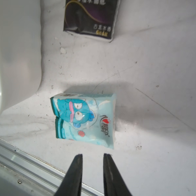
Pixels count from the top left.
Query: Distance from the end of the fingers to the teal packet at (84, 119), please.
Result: Around 3.6 cm, I'd say.
